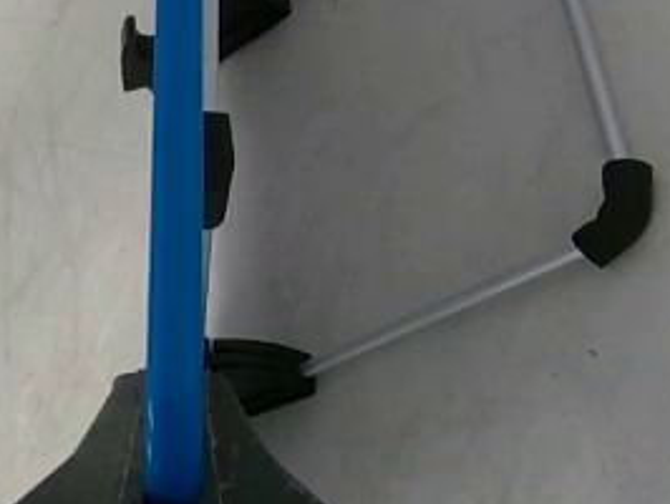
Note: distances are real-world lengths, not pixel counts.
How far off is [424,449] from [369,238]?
2.70 inches

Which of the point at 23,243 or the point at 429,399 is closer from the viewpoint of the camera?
the point at 429,399

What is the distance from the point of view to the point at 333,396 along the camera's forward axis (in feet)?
0.95

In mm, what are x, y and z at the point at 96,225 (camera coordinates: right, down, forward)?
(-103, -12, 417)

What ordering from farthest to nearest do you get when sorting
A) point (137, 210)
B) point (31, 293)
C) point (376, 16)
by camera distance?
point (31, 293)
point (137, 210)
point (376, 16)

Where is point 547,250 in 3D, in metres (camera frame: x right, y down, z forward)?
(0.052, 0.000, 0.256)

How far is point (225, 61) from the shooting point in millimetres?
386

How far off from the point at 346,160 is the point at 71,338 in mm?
156

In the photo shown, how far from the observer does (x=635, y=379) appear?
0.23 metres

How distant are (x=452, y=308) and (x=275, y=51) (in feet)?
0.46

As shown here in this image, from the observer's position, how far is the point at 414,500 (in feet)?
0.85

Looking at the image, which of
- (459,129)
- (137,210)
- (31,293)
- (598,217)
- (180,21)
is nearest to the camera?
(180,21)

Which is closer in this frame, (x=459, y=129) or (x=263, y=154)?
(x=459, y=129)

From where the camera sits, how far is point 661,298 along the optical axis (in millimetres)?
233

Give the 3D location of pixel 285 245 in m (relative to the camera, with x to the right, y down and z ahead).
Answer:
(-0.017, -0.002, 0.326)

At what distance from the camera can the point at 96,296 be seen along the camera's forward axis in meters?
0.40

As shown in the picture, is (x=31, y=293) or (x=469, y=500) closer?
(x=469, y=500)

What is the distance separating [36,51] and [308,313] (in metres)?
0.29

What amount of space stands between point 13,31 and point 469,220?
37.4 cm

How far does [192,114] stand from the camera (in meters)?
0.11

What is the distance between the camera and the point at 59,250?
43.4cm

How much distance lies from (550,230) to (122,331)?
0.19m

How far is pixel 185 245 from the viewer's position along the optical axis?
4.14 inches
